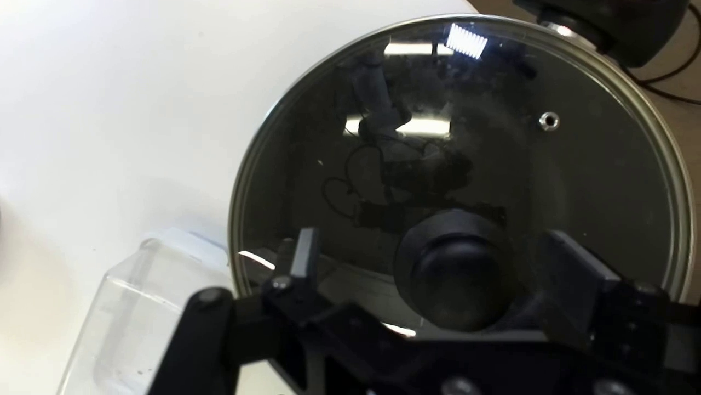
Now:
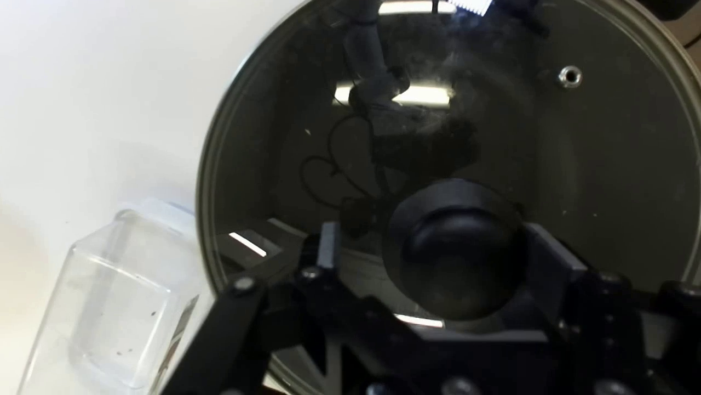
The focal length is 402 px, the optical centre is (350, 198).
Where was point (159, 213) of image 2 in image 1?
[180, 242]
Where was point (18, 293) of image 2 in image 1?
[48, 315]
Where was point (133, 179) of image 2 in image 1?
[157, 210]
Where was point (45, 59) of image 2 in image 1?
[81, 104]
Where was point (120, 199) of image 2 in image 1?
[145, 228]
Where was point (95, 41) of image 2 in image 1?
[127, 88]
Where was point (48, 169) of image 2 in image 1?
[80, 202]
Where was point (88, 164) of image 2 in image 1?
[117, 197]
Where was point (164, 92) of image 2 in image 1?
[186, 132]
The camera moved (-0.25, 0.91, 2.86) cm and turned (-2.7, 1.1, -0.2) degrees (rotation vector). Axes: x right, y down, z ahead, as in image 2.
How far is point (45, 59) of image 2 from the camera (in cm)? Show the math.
In image 1: (81, 104)
Lens distortion: small
With the camera's turn undone = (81, 104) rotated by (2.7, -1.1, 0.2) degrees = (67, 81)
Disparity in x = 67 - 45 = 22 px
Pixels from centre = 67 - 350 = -283 px
Depth = (focal length · move right - pixels from centre · move ahead) / disparity = (402 · (-0.25) - (-283) · 2.86) / 22 = (-100.5 - (-809.38)) / 22 = 708.88 / 22 = 32.2 cm
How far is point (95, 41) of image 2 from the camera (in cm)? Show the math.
In image 1: (127, 88)
Lens distortion: small
With the camera's turn undone = (127, 88) rotated by (2.7, -1.1, 0.2) degrees = (114, 65)
Disparity in y = 65 - 41 = 24 px
Pixels from centre = 65 - 198 = -133 px
Depth = (focal length · move down - pixels from centre · move ahead) / disparity = (402 · 0.91 - (-133) · 2.86) / 24 = (365.82 - (-380.38)) / 24 = 746.2 / 24 = 31.1 cm
